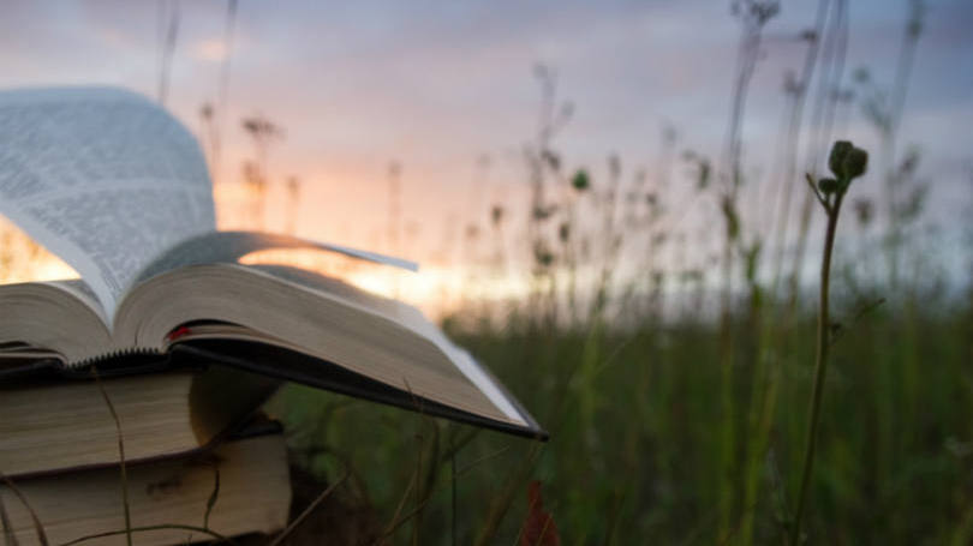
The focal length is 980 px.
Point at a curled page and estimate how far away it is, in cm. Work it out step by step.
Pixel: (246, 246)
Edge pixels: (138, 275), (415, 263)
Size in pixels = sqrt((415 - 138)**2 + (275 - 263)**2) = 277 px
Actual size ~ 11.5 cm
Depth = focal length * actual size / size in pixels = 980 * 11.5 / 277 = 40.7 cm
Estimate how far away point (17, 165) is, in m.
0.45
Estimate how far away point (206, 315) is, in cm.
38.8
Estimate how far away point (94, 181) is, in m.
0.48
